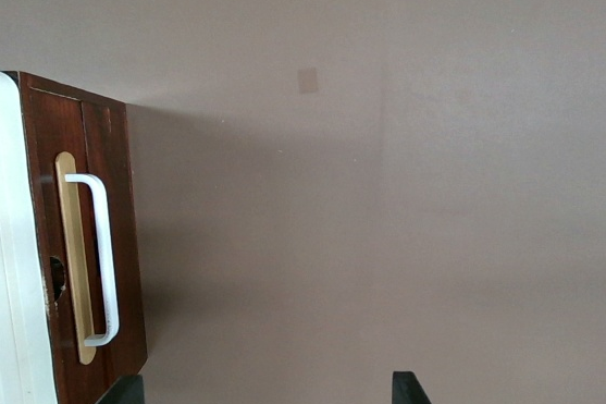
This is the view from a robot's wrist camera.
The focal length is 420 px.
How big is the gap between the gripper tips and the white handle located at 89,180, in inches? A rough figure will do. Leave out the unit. 12
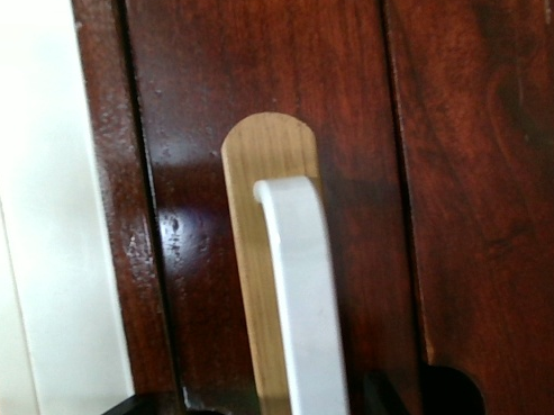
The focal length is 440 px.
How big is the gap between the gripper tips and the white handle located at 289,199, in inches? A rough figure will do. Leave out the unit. 3
